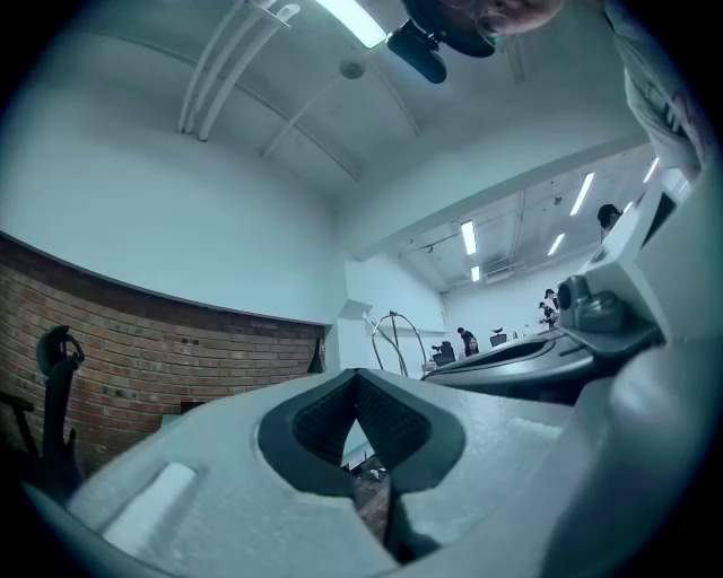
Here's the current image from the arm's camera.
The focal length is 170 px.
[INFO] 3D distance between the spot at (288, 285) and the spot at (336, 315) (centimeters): 50.7
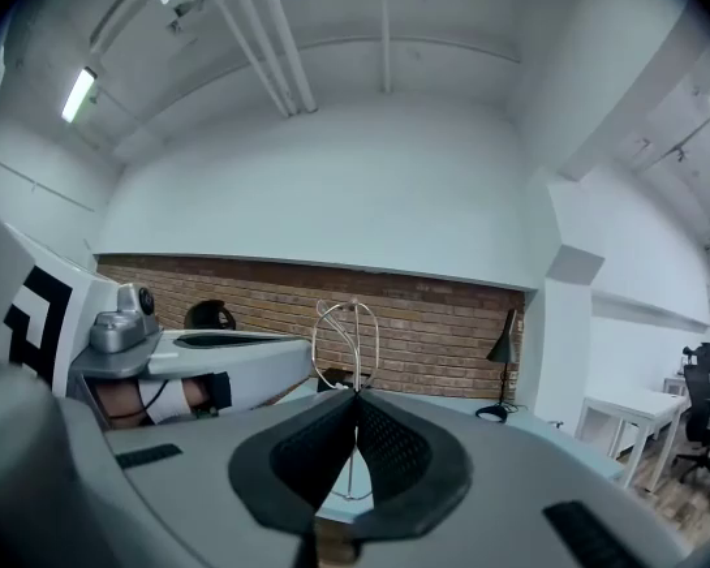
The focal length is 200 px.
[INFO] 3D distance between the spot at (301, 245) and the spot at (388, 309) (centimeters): 61.5
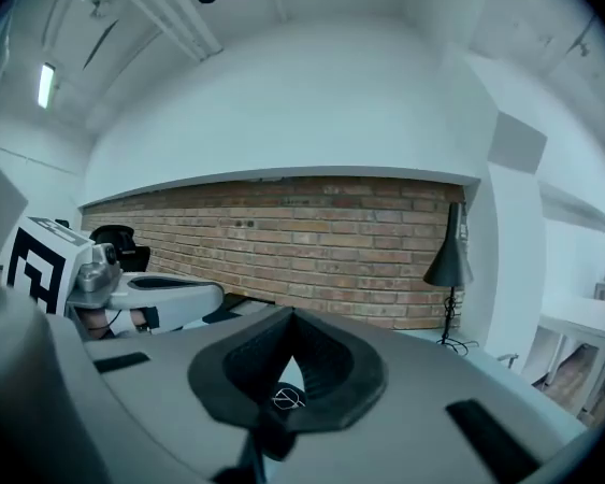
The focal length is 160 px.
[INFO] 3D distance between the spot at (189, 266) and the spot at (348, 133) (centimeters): 108.5
